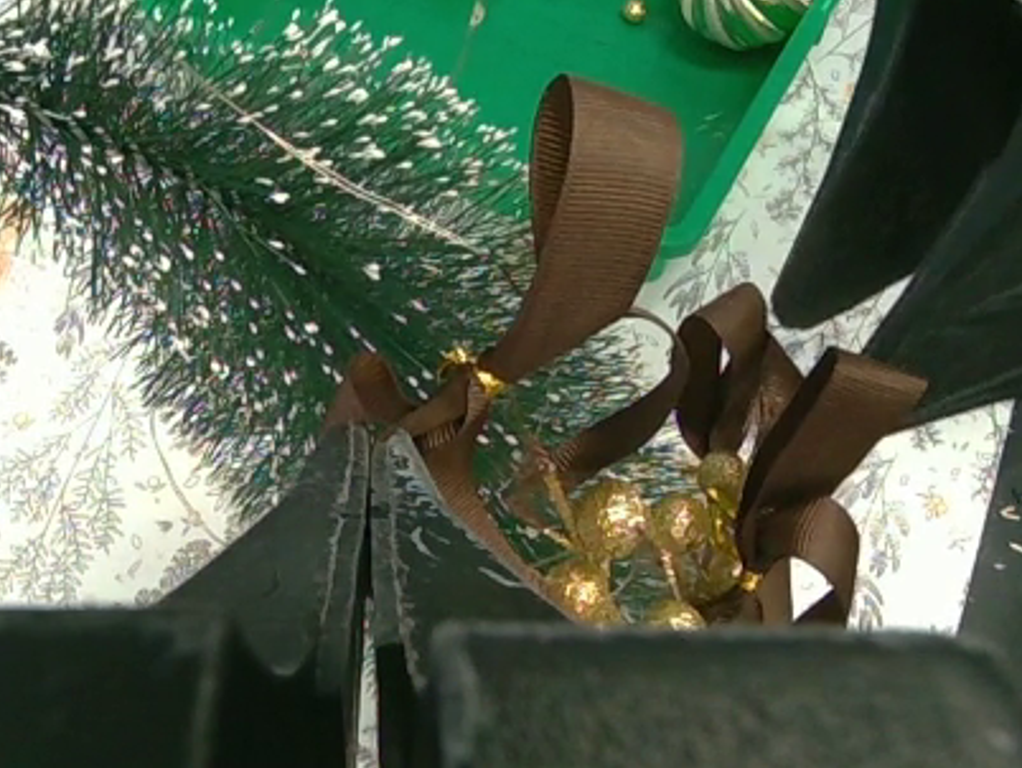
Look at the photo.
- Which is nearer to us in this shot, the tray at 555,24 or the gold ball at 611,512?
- The gold ball is in front.
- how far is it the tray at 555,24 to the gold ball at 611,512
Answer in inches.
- Approximately 18.8 inches.
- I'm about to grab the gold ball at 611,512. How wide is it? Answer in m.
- 0.014 metres wide.
